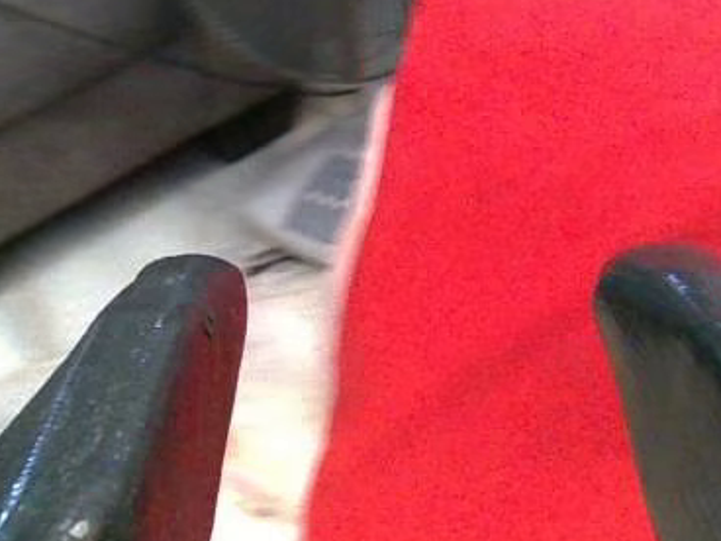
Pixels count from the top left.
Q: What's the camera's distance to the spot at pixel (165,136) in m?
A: ~0.903 metres.
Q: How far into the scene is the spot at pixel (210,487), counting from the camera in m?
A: ~0.082 metres.
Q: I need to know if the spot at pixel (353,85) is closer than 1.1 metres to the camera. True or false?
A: True.
